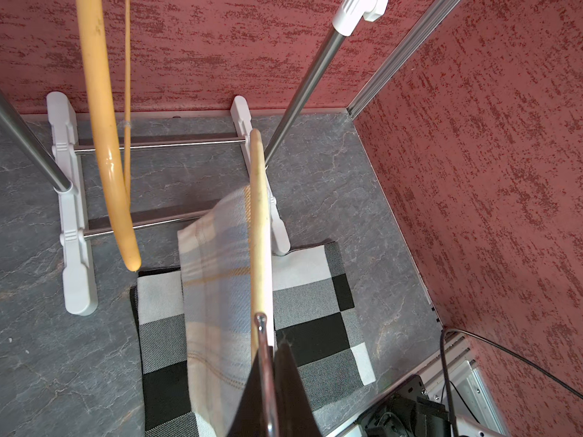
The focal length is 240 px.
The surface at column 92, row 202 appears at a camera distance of 43.6 cm.
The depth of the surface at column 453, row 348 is 70.1 cm.
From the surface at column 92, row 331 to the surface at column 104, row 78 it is 42.1 cm.
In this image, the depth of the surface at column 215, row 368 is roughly 29.7 cm.
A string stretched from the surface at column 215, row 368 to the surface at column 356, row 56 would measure 74.3 cm.
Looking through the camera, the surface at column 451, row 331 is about 73.7 cm away.
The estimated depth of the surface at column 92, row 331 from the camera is 38.1 cm.
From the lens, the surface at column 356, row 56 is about 67.4 cm away.
